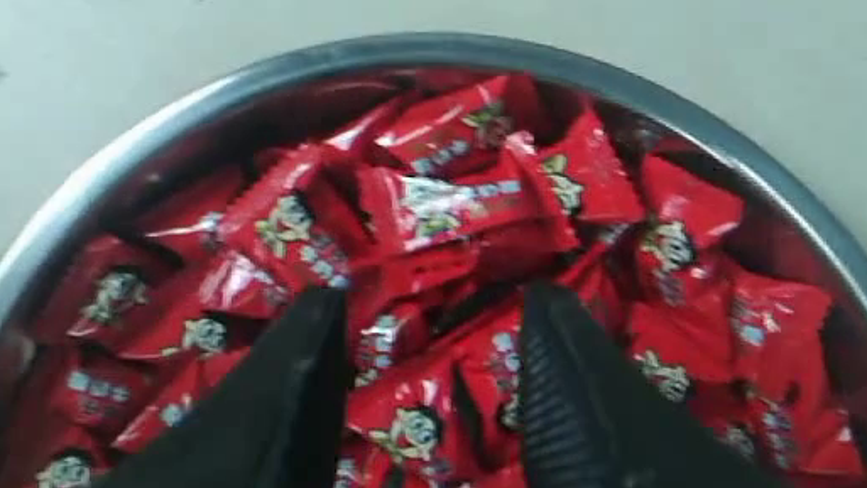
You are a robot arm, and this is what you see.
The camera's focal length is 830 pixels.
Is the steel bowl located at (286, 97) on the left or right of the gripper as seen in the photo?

Left.

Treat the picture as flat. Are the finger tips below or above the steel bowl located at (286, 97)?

Below.

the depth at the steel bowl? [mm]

195 mm.

